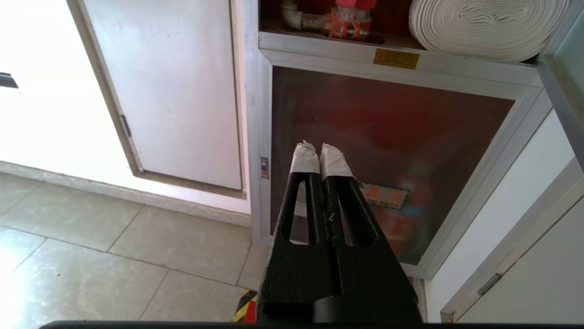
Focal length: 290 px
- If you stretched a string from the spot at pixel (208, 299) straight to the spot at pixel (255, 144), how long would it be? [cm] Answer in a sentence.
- The spot at pixel (255, 144) lies at a distance from the spot at pixel (208, 299) of about 69.1 cm.
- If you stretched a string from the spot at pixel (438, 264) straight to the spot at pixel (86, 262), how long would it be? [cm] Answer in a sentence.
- The spot at pixel (86, 262) lies at a distance from the spot at pixel (438, 264) of about 140.7 cm.
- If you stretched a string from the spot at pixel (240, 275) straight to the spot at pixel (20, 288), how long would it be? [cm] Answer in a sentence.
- The spot at pixel (20, 288) lies at a distance from the spot at pixel (240, 275) of about 85.2 cm.
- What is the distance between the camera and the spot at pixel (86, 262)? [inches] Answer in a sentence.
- Looking through the camera, the spot at pixel (86, 262) is about 49.3 in away.
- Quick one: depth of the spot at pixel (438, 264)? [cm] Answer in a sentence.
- The estimated depth of the spot at pixel (438, 264) from the camera is 104.7 cm.
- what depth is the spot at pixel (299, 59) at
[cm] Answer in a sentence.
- In this image, the depth of the spot at pixel (299, 59) is roughly 68.9 cm.
